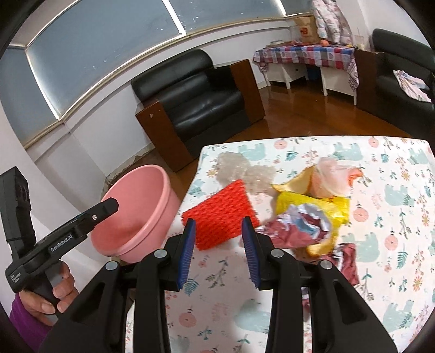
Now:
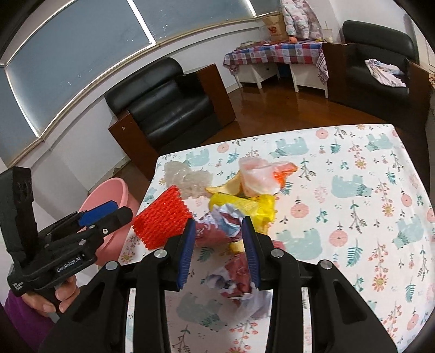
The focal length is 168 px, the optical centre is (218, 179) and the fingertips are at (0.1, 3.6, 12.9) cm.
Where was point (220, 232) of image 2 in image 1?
[303, 233]
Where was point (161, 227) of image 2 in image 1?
[221, 225]
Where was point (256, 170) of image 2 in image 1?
[335, 171]
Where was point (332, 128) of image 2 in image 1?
[381, 138]
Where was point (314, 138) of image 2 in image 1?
[367, 145]
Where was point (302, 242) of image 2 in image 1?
[363, 245]
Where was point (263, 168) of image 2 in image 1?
[340, 170]
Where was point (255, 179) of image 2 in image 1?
[333, 180]
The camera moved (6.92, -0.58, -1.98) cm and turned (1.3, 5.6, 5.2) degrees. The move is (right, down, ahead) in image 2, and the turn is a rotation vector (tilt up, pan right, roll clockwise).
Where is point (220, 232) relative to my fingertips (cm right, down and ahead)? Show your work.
Same point in image 1: (303, 233)
Lens distortion: too large to triangulate
Depth ≈ 16.3 cm
Right of the camera ≈ 0.2 cm
Down from the camera ≈ 5.4 cm
From the fingertips = (right, down, depth) - fingertips = (0.2, 5.4, 16.3) - (0.1, 3.6, 12.9) = (0.1, 1.8, 3.4) cm
Between the fingers? no
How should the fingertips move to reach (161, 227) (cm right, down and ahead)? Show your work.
Same point in image 1: (221, 225)
Lens distortion: too large to triangulate
Depth ≈ 21.9 cm
Right of the camera ≈ -8.0 cm
Down from the camera ≈ 6.8 cm
From the fingertips = (right, down, depth) - fingertips = (-8.0, 6.8, 21.9) - (0.1, 3.6, 12.9) = (-8.1, 3.2, 9.0) cm
Between the fingers? no
